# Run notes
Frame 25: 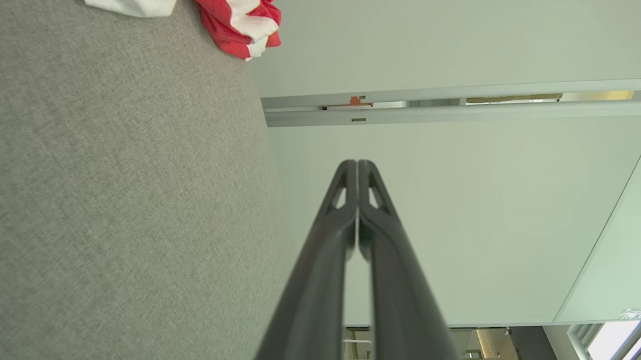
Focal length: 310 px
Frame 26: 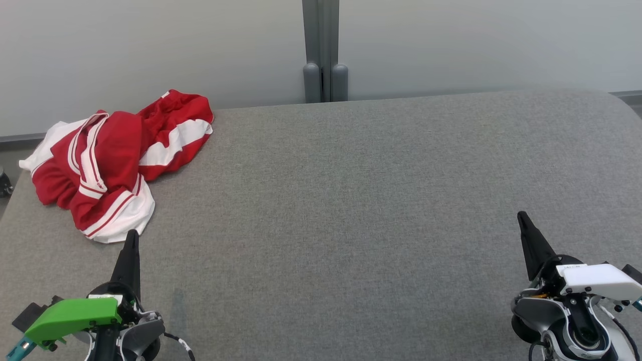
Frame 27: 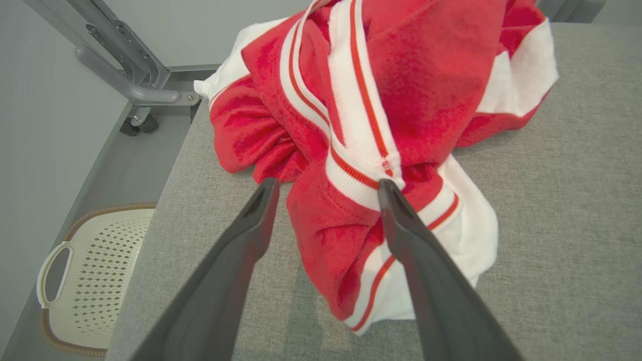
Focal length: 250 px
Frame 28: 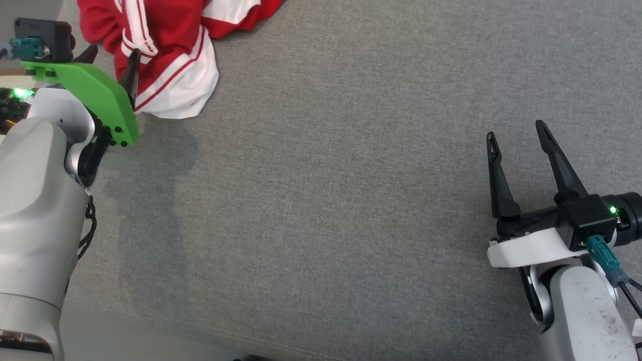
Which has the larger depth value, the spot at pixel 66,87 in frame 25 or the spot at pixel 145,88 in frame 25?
The spot at pixel 145,88 in frame 25
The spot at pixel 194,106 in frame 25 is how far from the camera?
About 25.3 cm
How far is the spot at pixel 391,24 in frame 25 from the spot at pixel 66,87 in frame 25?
About 60.6 cm
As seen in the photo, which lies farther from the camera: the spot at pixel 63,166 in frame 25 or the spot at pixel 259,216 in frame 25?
The spot at pixel 259,216 in frame 25
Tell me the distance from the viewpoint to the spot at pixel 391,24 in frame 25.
About 60.9 cm
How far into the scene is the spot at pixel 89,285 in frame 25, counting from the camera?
About 16.9 cm
